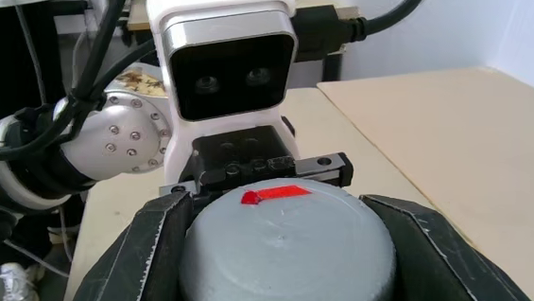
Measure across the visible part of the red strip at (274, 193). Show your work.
Real size ~ 1.8 cm
Edges: (242, 198), (307, 190)
Size in pixels = sqrt((307 - 242)**2 + (198 - 190)**2) = 65 px
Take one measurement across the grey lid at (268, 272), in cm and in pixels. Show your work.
Real size ~ 4.3 cm
Edges: (180, 272), (393, 272)
Size in pixels = 393 - 180 = 213 px
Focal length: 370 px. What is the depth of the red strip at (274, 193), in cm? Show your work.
Distance = focal length * real size / size in pixels = 370 * 1.8 / 65 = 10.2 cm
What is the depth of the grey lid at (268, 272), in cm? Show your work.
Distance = focal length * real size / size in pixels = 370 * 4.3 / 213 = 7.5 cm
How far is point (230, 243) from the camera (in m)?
0.08
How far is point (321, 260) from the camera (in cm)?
7.7
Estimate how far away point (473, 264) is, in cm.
6.4
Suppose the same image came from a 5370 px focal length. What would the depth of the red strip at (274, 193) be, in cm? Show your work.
Distance = focal length * real size / size in pixels = 5370 * 1.8 / 65 = 148.7 cm
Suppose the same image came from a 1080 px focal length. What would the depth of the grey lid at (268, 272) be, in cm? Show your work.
Distance = focal length * real size / size in pixels = 1080 * 4.3 / 213 = 21.8 cm
